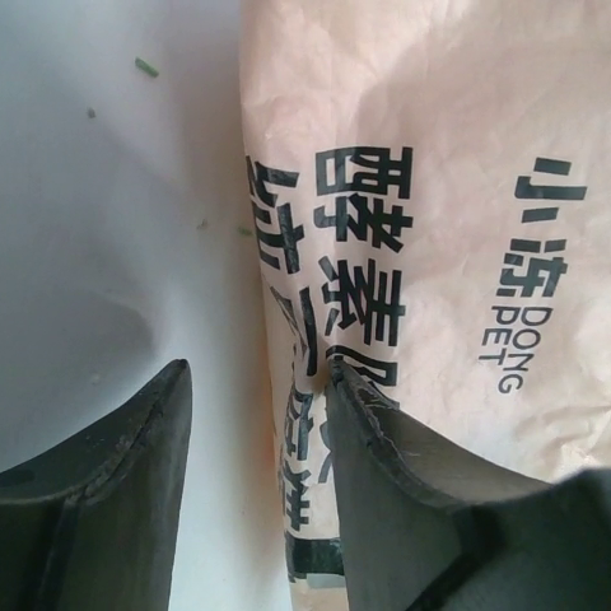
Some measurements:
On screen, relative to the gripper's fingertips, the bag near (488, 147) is higher.
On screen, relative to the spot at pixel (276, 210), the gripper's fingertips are lower.
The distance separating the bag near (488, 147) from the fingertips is 82 millimeters.
